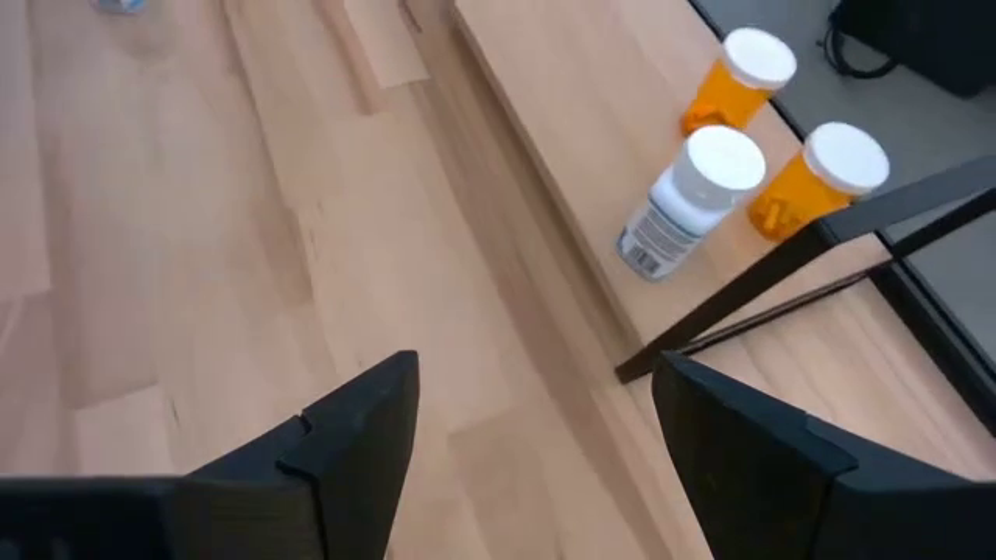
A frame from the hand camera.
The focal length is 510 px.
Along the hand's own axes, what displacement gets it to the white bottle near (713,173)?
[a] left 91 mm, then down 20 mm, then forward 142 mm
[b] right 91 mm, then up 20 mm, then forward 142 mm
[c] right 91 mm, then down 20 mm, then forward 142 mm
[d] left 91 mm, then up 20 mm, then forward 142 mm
b

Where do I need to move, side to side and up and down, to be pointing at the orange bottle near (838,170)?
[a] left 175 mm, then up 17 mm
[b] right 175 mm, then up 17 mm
b

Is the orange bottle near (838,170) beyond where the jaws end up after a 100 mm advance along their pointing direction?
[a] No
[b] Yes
b

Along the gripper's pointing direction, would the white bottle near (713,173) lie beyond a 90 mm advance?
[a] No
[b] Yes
b

